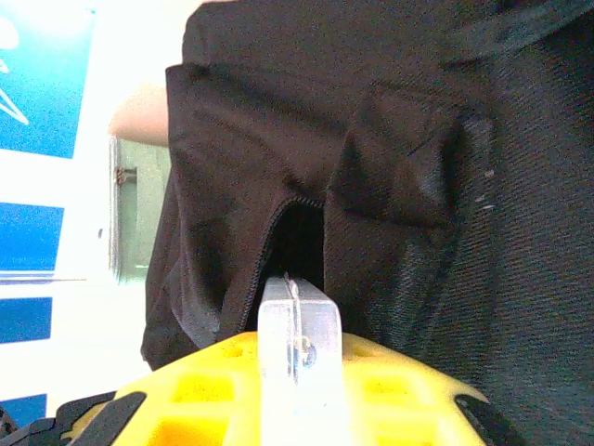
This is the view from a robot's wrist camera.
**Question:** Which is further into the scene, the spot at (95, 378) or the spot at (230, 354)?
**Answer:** spot at (95, 378)

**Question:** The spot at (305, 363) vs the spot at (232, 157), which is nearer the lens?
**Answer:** spot at (305, 363)

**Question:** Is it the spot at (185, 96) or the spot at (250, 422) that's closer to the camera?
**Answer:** spot at (250, 422)

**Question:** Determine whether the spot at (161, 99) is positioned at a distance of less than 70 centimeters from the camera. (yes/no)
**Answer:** yes

